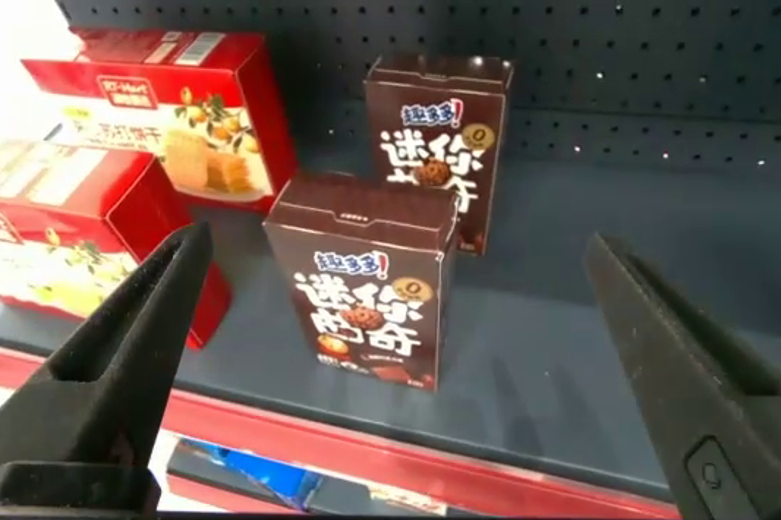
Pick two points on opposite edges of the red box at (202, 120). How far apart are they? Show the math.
Physical size ≈ 19.8 cm
Edge pixels: (64, 115), (285, 124)
Size in the image = √((285 - 64)² + (124 - 115)²) = 221 px
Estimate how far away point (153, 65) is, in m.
0.35
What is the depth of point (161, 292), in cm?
9.7
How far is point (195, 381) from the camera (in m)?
0.36
